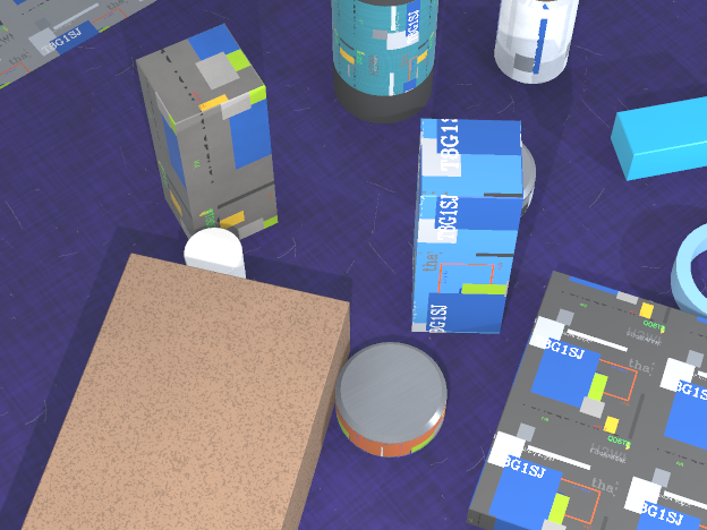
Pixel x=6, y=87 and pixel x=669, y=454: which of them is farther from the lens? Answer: pixel x=6, y=87
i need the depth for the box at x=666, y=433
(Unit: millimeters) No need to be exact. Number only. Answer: 1079
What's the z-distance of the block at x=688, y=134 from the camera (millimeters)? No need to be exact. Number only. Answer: 1208
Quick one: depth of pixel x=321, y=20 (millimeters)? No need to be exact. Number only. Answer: 1322
